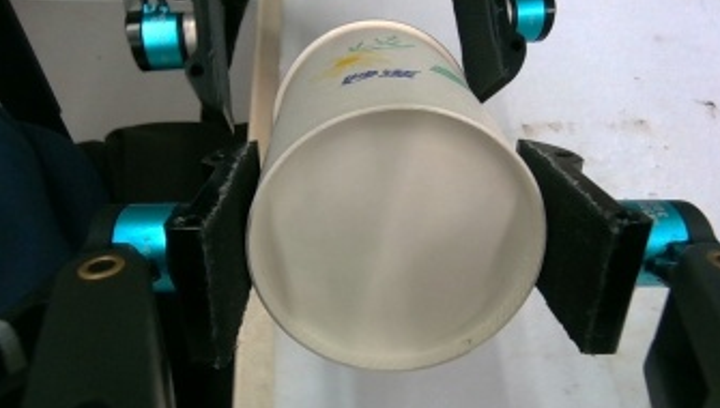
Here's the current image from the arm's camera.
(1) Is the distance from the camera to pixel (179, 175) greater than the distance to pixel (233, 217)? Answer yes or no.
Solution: yes
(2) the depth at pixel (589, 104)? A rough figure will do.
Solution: 28 cm
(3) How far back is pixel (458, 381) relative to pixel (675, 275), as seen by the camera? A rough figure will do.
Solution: 12 cm
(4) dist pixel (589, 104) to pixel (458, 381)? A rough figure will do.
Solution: 19 cm
